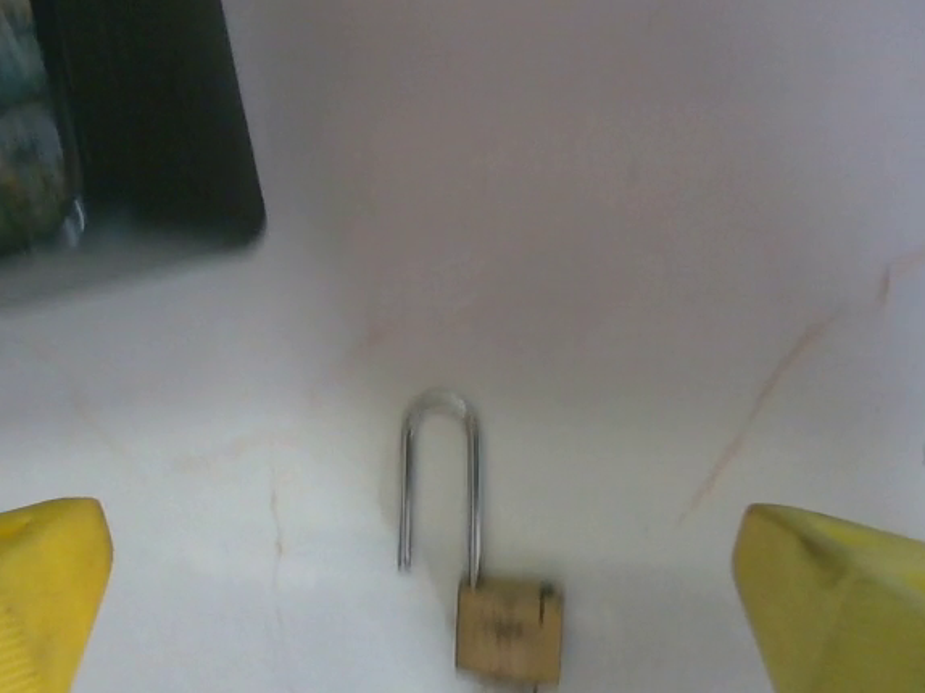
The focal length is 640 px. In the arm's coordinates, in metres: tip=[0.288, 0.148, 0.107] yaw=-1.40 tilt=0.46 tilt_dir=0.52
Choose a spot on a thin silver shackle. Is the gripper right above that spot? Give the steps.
Thin silver shackle: at (440, 476)
Where the gripper would land: (477, 407)
Error right in the picture ≈ -0.011 m
Error up in the picture ≈ -0.021 m
Picture right, in the arm's axes = (cos(yaw), sin(yaw)) = (cos(-1.40), sin(-1.40)) = (0.170, -0.985)
Picture up, in the arm's axes = (-sin(yaw), cos(yaw)) = (0.985, 0.170)
Move = error right × picture right + error up × picture up = -0.011 × (0.170, -0.985) + (-0.021) × (0.985, 0.170) = (-0.023, 0.007) m
Target = tip + move = (0.288, 0.148) + (-0.023, 0.007) = (0.265, 0.155) m
Length of the move = √((-0.023)² + 0.007²) = 0.024 m
Lined up (within 0.02 m)? 0.024 ≥ 0.02, so no
